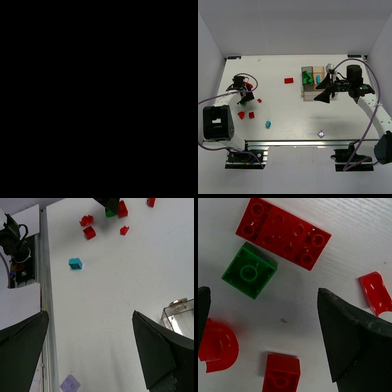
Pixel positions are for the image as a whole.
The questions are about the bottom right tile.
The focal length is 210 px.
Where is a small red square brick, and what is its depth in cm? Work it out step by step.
Position in the image: (280, 380)
Edges: (265, 372), (299, 377)
Apparent size = √((299 − 265)² + (377 − 372)²) = 34 px
Actual size ≈ 3.3 cm
Distance from the camera = focal length × actual size / apparent size = 210 × 3.3 / 34 = 20.4 cm
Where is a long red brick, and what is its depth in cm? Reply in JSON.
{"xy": [283, 239], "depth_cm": 15.4}
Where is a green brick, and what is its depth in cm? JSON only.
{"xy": [249, 270], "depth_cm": 16.3}
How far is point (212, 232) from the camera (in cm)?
17.5
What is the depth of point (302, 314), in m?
0.193
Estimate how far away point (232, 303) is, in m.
0.195
